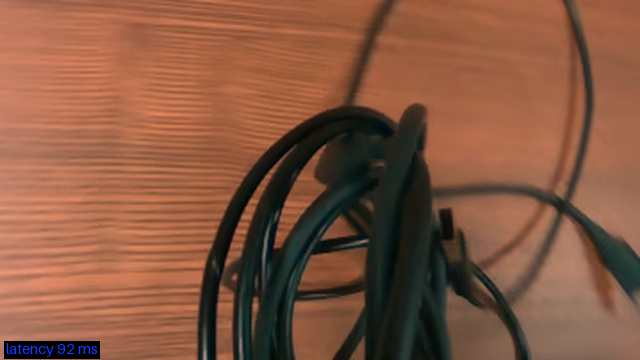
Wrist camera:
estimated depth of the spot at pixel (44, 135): 20 cm
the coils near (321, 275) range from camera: 22 cm
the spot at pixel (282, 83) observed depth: 23 cm
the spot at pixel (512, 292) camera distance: 24 cm
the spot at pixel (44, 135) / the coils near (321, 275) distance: 11 cm
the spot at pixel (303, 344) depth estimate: 22 cm
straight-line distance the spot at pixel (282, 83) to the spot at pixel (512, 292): 13 cm
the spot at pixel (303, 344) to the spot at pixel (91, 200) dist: 9 cm
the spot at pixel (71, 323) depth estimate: 20 cm
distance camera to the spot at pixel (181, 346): 21 cm
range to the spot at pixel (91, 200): 21 cm
